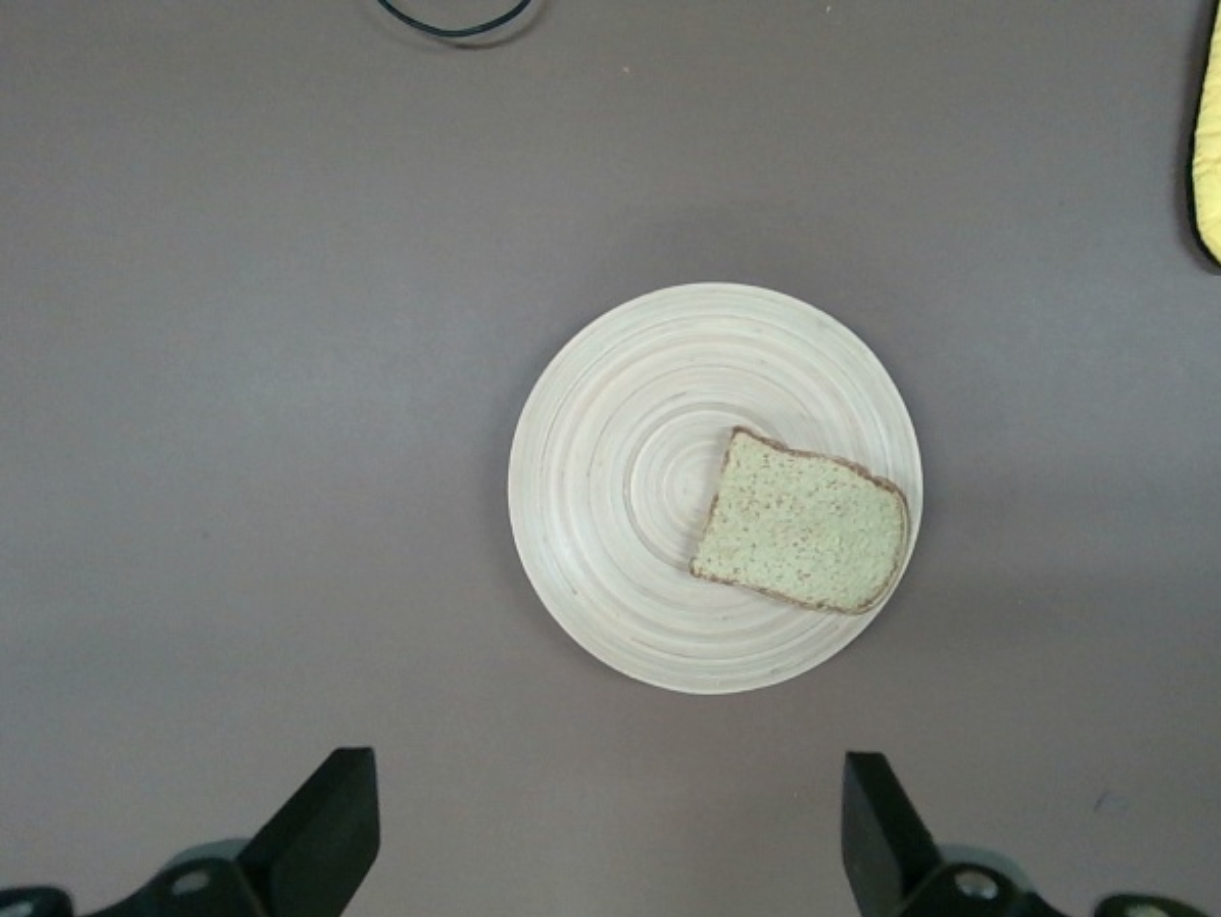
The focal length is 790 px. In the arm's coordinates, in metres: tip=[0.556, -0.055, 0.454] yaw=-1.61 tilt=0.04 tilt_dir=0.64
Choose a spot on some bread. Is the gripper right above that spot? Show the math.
Bread: pixel (797, 523)
Spot straight below the gripper: (664, 547)
Error right in the picture: about 0.098 m
Error up in the picture: about 0.019 m
Picture right, in the arm's axes = (cos(yaw), sin(yaw)) = (cos(-1.61), sin(-1.61)) = (-0.039, -0.999)
Picture up, in the arm's axes = (-sin(yaw), cos(yaw)) = (0.999, -0.039)
Move = error right * picture right + error up * picture up = 0.098 * (-0.039, -0.999) + 0.019 * (0.999, -0.039) = (0.015, -0.099) m
New position = tip + move = (0.556, -0.055) + (0.015, -0.099) = (0.571, -0.154) m
Distance to move = sqrt(0.015^2 + (-0.099)^2) = 0.100 m
Lined up (within 0.02 m)? 0.100 >= 0.02, so no
